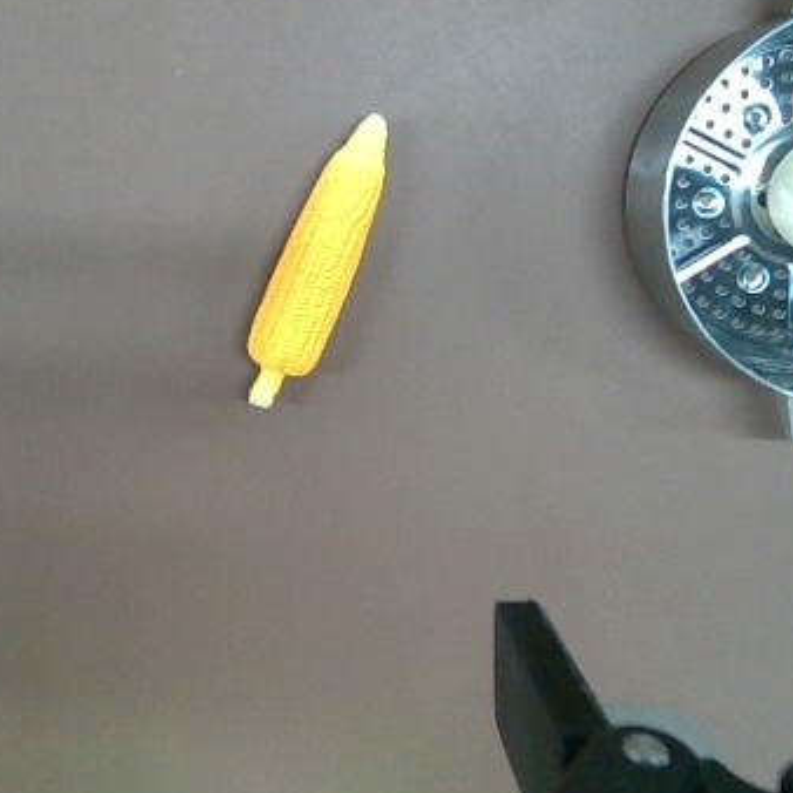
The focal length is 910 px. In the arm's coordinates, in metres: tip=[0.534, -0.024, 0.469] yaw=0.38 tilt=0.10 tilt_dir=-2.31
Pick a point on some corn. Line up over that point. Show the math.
Corn: at (313, 273)
Where the gripper would land: (326, 273)
Gap right in the image ≈ -0.009 m
Gap up in the image ≈ 0.000 m
Image right, in the arm's axes = (cos(yaw), sin(yaw)) = (cos(0.38), sin(0.38)) = (0.929, 0.371)
Image up, in the arm's axes = (-sin(yaw), cos(yaw)) = (-0.371, 0.929)
Move = gap right × image right + gap up × image up = -0.009 × (0.929, 0.371) + 0.000 × (-0.371, 0.929) = (-0.008, -0.003) m
New position = tip + move = (0.534, -0.024) + (-0.008, -0.003) = (0.526, -0.027) m
Distance to move = √((-0.008)² + (-0.003)²) = 0.009 m
Lined up already (within 0.02 m)? 0.009 < 0.02, so yes
